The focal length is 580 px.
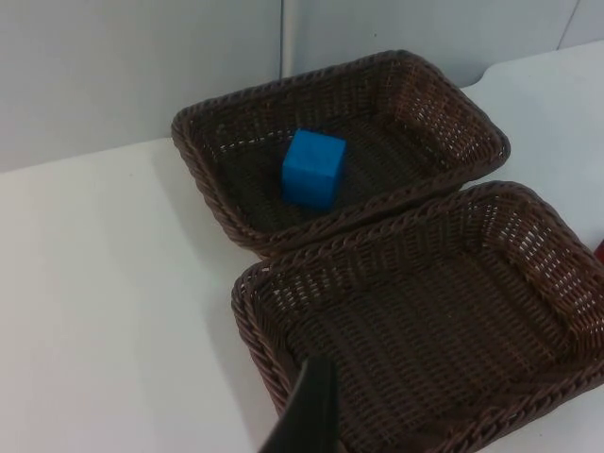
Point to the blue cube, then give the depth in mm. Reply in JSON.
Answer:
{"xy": [312, 167], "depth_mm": 525}

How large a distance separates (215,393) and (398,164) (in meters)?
0.302

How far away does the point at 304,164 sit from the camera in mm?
527

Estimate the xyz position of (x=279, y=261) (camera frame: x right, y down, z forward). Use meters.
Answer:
(-0.021, 0.021, 0.467)

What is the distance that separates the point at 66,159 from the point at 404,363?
1.323 ft

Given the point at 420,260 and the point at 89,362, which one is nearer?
the point at 89,362

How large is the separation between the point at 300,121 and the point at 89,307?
0.285m

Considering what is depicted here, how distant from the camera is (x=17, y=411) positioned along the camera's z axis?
1.455ft

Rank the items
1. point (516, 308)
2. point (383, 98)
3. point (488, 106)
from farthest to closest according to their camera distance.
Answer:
point (488, 106) > point (383, 98) > point (516, 308)

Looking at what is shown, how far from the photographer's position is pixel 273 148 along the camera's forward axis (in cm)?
61.7

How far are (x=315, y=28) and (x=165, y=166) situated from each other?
0.214 m

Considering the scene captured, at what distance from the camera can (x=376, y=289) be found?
516 mm

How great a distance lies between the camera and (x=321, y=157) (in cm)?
53.4

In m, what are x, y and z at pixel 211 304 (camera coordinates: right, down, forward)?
(-0.083, 0.060, 0.511)

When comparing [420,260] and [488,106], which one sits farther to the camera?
[488,106]

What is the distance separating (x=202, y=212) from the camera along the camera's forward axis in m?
0.576

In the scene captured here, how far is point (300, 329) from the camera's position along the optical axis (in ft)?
1.593

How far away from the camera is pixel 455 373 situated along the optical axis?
470 millimetres
